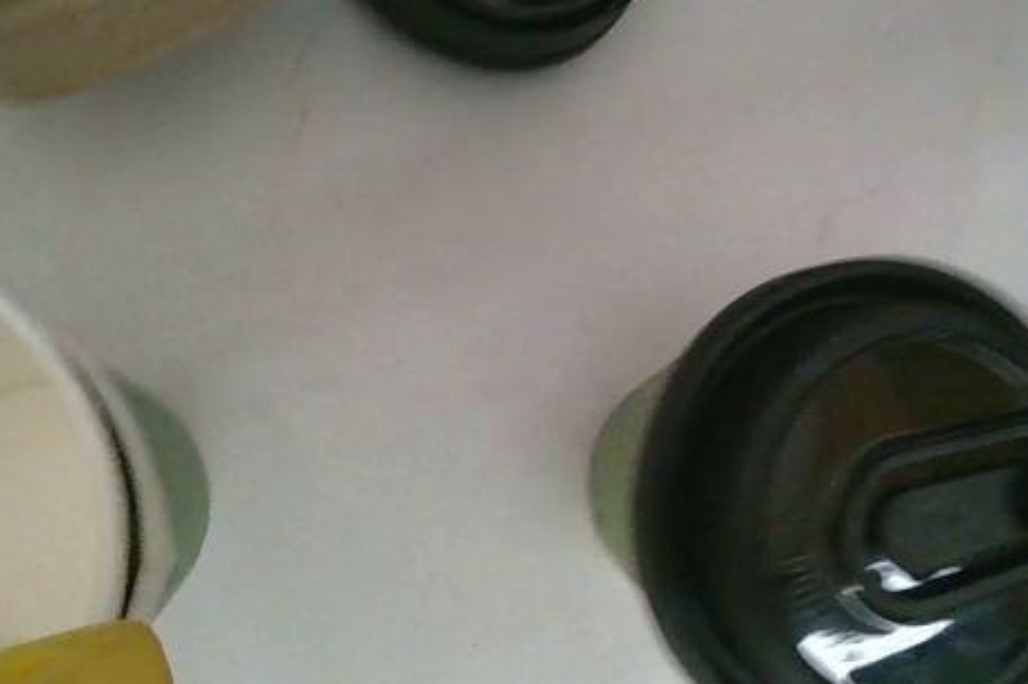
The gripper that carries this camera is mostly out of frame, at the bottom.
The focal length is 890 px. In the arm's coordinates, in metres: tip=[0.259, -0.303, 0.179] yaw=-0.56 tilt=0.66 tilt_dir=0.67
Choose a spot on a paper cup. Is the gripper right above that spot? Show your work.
Paper cup: at (41, 493)
Spot straight below the gripper: (467, 555)
Offset right in the picture ≈ -0.110 m
Offset up in the picture ≈ 0.019 m
Picture right, in the arm's axes = (cos(yaw), sin(yaw)) = (cos(-0.56), sin(-0.56)) = (0.847, -0.531)
Picture up, in the arm's axes = (-sin(yaw), cos(yaw)) = (0.531, 0.847)
Move = offset right × picture right + offset up × picture up = -0.110 × (0.847, -0.531) + 0.019 × (0.531, 0.847) = (-0.083, 0.075) m
Goal = tip + move = (0.259, -0.303) + (-0.083, 0.075) = (0.176, -0.228) m
Length of the move = √((-0.083)² + 0.075²) = 0.112 m
Lined up (within 0.02 m)? 0.112 ≥ 0.02, so no
